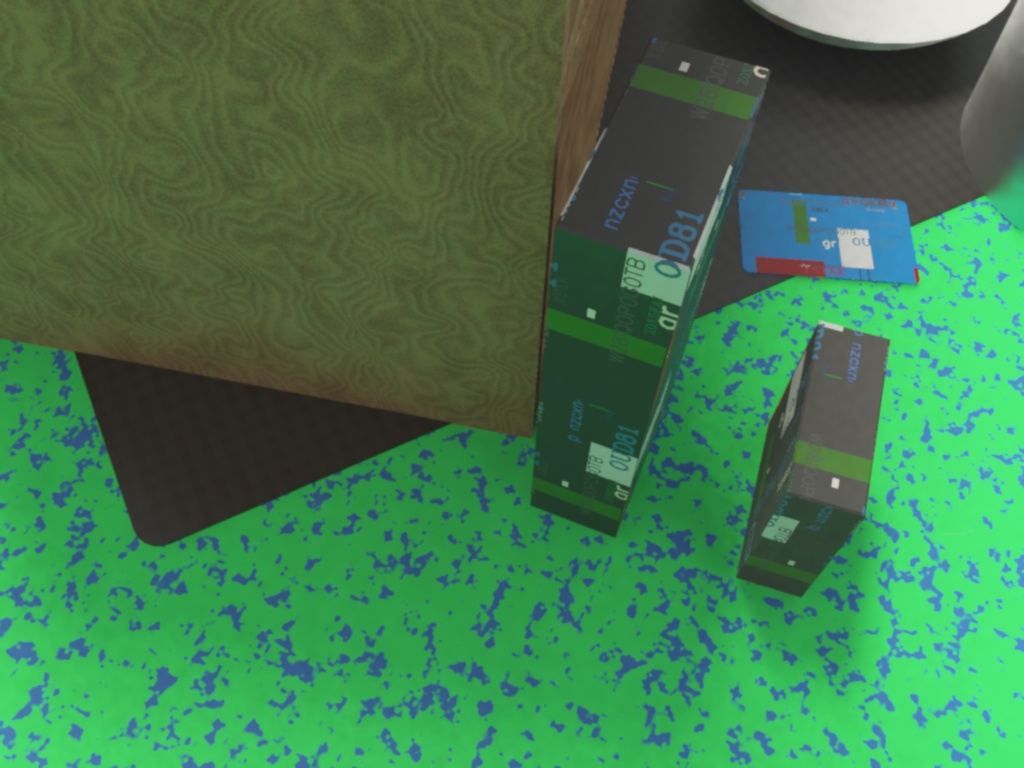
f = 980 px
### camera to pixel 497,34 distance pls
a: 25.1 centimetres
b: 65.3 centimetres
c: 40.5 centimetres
a

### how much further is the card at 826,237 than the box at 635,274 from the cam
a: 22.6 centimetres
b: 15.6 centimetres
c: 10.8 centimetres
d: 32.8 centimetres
a

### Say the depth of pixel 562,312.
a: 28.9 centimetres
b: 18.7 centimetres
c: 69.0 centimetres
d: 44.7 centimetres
a

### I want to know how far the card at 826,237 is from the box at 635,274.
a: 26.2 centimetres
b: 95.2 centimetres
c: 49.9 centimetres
a

